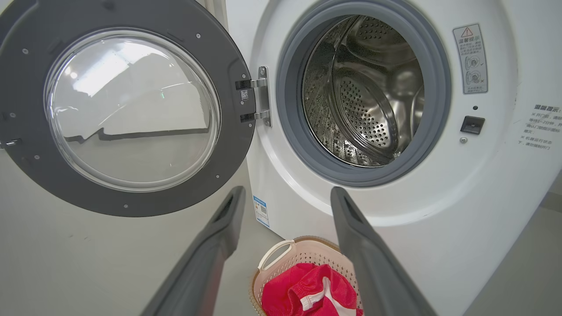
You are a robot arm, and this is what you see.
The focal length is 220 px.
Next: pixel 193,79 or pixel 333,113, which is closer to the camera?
pixel 193,79
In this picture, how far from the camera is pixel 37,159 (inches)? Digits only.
13.5
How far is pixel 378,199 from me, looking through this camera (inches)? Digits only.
15.7
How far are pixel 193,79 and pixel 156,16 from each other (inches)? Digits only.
4.4
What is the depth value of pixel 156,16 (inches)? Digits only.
13.7
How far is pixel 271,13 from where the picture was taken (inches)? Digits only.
16.0
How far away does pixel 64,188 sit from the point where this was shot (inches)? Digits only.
14.9
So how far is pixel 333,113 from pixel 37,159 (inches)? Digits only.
27.0
